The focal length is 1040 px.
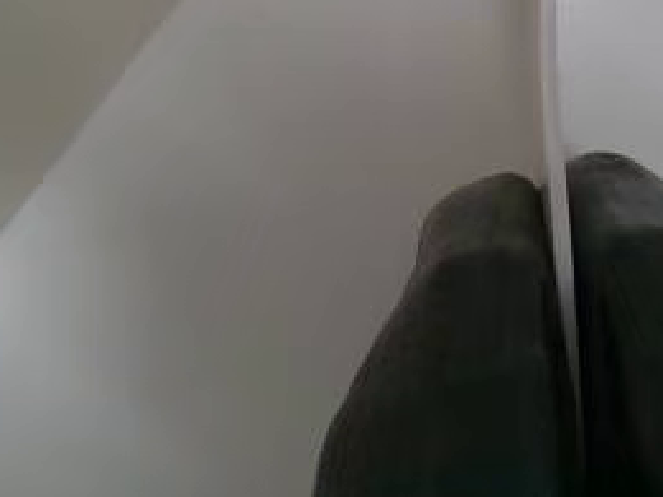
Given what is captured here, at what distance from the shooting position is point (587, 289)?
0.232ft

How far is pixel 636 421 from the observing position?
6.1cm

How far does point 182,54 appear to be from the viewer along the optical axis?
5.24 inches

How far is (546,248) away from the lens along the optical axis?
7.4 cm

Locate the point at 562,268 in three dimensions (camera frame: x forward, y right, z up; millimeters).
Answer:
(74, 17, -1)

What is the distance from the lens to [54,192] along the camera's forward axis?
13.0 centimetres

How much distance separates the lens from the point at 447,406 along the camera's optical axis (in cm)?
6.1

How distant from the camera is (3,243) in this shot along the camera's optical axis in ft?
0.422

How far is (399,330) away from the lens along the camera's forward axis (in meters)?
0.070

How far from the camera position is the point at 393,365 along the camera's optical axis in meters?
0.067
